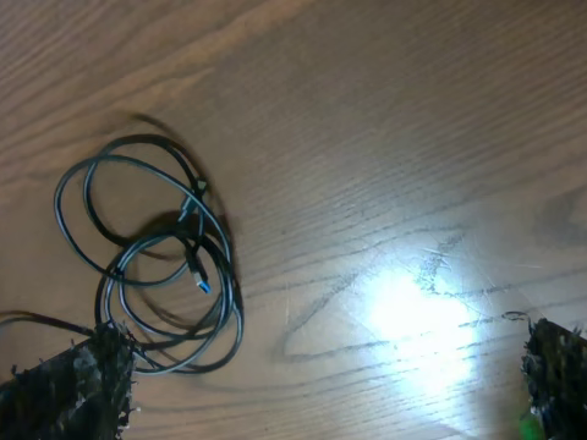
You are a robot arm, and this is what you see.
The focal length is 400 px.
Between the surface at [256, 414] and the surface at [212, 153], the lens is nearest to the surface at [212, 153].
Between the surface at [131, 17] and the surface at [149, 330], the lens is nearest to the surface at [131, 17].
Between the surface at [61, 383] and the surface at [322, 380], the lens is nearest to the surface at [61, 383].
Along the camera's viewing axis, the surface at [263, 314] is 335 mm out.
